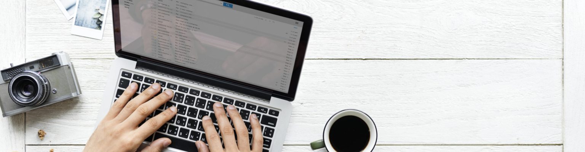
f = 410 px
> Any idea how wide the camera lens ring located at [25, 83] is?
0.072 metres
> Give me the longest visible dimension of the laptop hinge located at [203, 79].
0.226 metres
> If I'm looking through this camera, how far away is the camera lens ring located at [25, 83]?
0.720 metres
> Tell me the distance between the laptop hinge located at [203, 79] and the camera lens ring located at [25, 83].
0.325 metres
